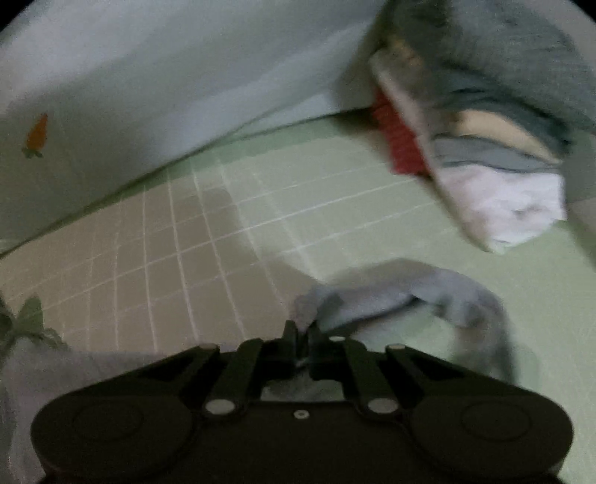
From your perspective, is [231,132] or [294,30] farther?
[231,132]

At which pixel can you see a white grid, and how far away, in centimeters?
(224,231), 27.3 centimeters

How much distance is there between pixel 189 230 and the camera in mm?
275

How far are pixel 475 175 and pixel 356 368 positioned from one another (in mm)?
293

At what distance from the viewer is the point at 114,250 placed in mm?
257

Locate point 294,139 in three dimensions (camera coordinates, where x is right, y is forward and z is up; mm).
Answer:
(-13, 391, 186)

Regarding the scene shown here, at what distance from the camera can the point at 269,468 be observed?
1.53 inches

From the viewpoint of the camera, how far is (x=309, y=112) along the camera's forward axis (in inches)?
15.76

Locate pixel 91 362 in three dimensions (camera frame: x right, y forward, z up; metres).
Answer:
(-0.179, 0.171, -0.085)

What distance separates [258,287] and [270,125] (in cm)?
28.6

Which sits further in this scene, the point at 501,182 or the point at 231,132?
the point at 231,132

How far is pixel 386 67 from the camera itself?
32.8cm

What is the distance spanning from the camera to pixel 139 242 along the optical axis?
0.265 m

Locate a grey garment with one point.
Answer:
(391, 294)

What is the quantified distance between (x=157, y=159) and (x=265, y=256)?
0.227 metres

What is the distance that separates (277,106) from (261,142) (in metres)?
0.061

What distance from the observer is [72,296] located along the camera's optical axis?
0.213m

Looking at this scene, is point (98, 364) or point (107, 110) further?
point (107, 110)

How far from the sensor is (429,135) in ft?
0.970
